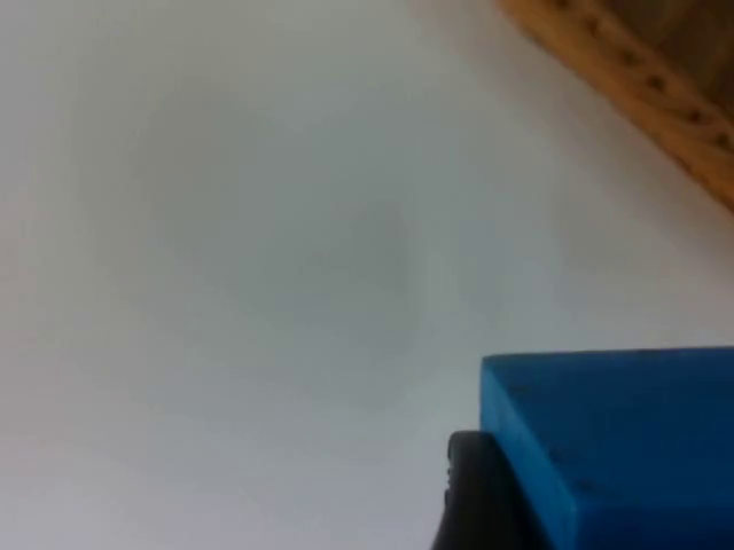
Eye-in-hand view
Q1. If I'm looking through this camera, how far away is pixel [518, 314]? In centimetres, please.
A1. 26.8 cm.

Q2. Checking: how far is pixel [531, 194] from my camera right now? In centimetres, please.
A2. 26.9 cm.

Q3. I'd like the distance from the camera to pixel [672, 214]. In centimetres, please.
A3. 27.2 cm.

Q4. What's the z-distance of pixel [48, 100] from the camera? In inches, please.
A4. 10.1 in.

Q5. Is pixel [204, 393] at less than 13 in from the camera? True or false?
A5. True.

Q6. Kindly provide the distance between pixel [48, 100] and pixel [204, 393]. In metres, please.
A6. 0.120 m.

